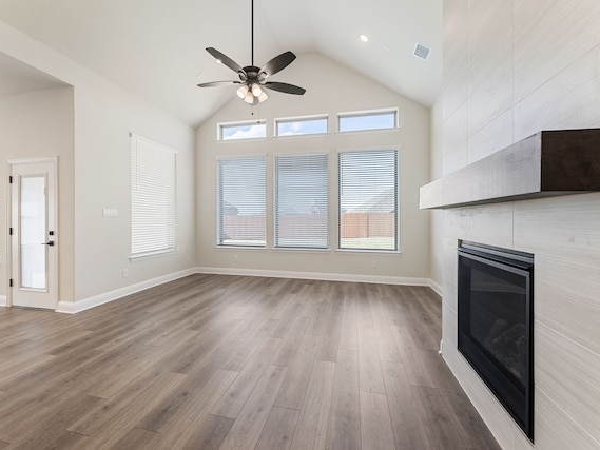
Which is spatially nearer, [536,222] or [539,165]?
[539,165]

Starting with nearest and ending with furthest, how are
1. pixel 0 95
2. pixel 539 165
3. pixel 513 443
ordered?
pixel 539 165
pixel 513 443
pixel 0 95

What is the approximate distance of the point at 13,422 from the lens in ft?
5.78

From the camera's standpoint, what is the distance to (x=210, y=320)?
364 centimetres

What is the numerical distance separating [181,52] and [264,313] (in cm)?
441

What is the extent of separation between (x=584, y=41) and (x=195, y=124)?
6877 mm

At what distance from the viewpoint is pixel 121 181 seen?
188 inches

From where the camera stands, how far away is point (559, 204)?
1.17 meters

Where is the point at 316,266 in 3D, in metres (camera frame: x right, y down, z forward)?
(0.34, 0.88, 6.27)

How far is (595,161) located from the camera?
36.5 inches

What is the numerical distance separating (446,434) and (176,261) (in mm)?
5760

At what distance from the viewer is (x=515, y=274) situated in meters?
1.54

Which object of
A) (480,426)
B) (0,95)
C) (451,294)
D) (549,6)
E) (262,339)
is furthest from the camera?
(0,95)

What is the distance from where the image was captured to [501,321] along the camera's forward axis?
5.66 feet

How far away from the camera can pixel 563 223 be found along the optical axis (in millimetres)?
1150

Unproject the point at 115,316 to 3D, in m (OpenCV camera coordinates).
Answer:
(-2.48, 1.22, 3.76)

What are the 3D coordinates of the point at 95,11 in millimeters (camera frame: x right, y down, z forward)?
(-2526, -2634, 3451)

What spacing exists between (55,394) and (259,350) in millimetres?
1610

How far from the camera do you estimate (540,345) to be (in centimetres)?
129

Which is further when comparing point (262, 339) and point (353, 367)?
point (262, 339)

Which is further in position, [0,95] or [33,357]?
[0,95]

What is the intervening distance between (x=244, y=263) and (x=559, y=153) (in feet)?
20.3

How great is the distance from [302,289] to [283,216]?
1818mm
